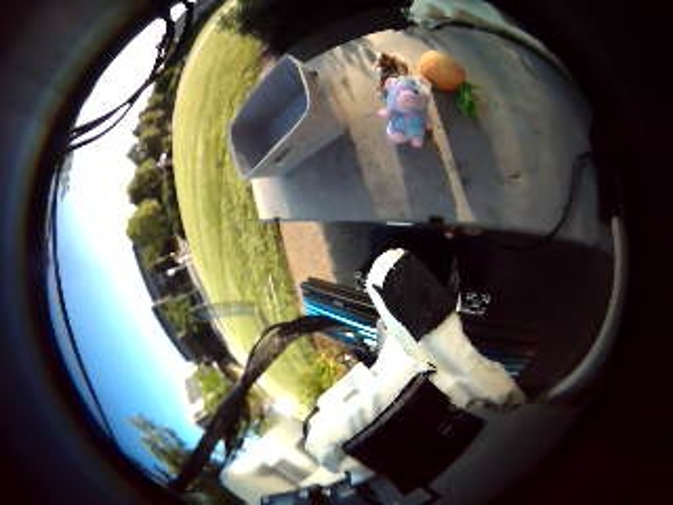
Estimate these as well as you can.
Question: Is the separation between the grey open-topped container and the camera under 1 metre? Write 1 for yes and 0 for no.
Answer: 1

